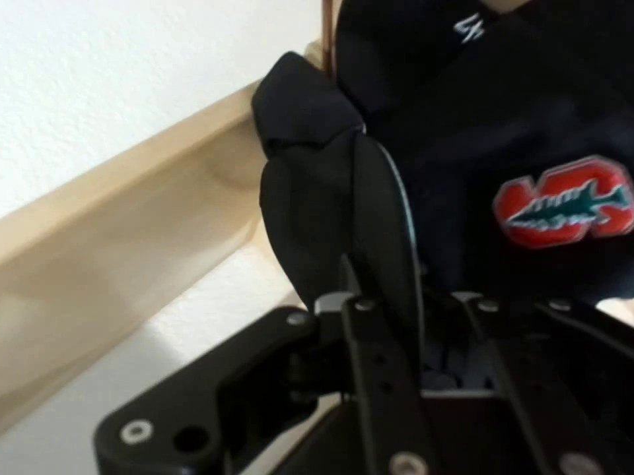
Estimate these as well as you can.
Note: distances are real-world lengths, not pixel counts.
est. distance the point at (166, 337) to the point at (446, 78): 13.3 inches
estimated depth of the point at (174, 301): 17.8 inches
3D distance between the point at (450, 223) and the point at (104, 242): 6.9 inches
